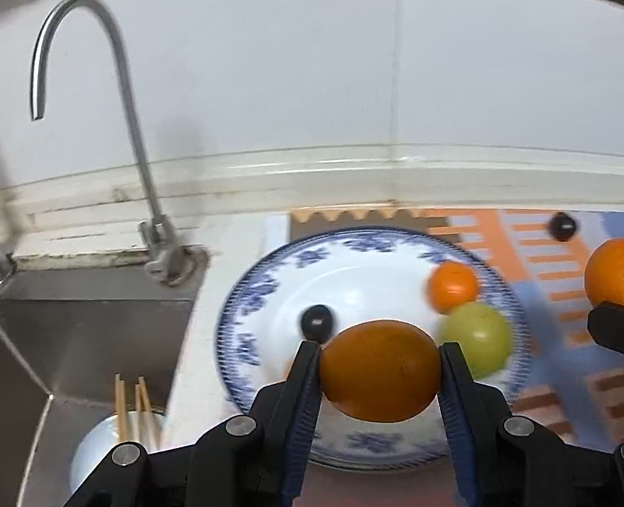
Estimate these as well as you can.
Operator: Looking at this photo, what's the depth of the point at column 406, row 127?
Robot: 0.367 m
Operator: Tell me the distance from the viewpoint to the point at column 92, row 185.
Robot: 0.404 m
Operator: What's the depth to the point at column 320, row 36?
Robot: 0.315 m
